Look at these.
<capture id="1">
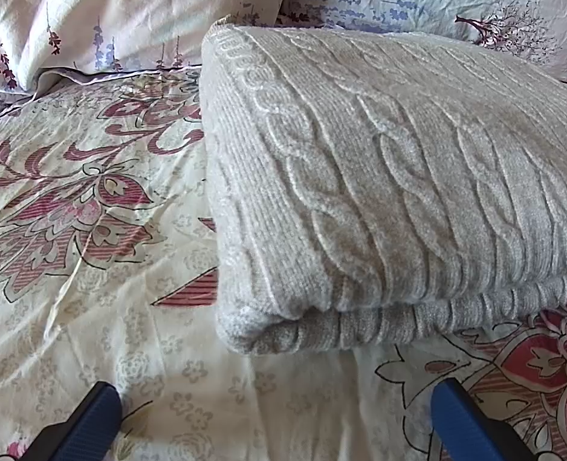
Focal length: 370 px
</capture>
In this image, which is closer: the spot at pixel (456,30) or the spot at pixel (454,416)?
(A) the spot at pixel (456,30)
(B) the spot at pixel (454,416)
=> B
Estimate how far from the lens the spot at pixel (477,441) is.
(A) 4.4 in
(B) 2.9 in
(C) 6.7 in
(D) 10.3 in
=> B
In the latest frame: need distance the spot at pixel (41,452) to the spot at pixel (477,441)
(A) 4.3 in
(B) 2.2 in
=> A
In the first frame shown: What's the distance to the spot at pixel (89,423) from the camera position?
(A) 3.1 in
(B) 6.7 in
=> A
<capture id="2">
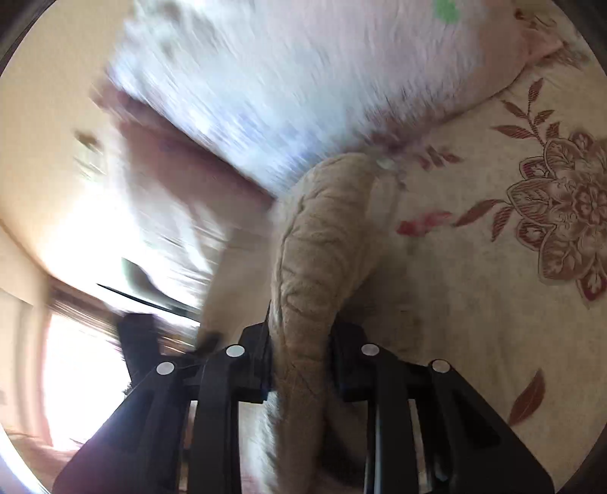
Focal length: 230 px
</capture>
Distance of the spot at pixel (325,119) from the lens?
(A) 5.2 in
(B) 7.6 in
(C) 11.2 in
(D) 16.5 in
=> B
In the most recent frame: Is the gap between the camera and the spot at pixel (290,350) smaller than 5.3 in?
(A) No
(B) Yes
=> B
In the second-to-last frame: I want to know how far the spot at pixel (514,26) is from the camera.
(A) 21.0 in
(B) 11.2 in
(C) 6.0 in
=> B
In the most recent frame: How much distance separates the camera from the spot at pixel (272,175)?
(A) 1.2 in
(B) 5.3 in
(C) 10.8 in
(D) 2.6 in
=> C
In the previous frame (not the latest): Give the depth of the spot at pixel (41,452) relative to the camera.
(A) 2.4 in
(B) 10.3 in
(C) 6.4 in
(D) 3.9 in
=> A
